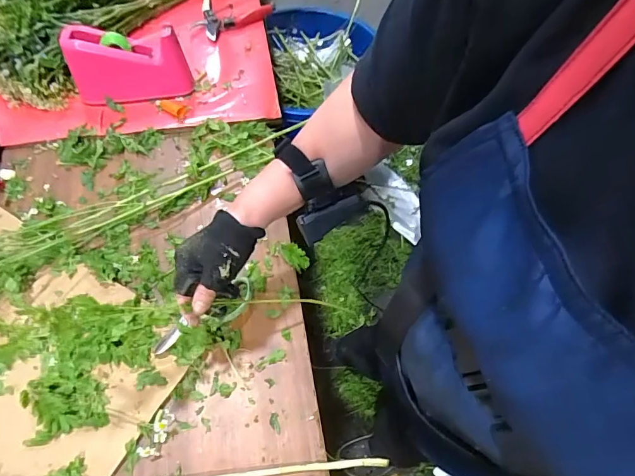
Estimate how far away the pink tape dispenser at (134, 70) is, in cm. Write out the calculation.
Opposite edges: (67, 66), (185, 57)
True span ≈ 21.4 cm
Span in pixels = √((185 − 67)² + (66 − 57)²) = 118 px
Focal length ≈ 390 px
Distance from the camera = focal length × true span / span in pixels = 390 × 21.4 / 118 = 70.7 cm
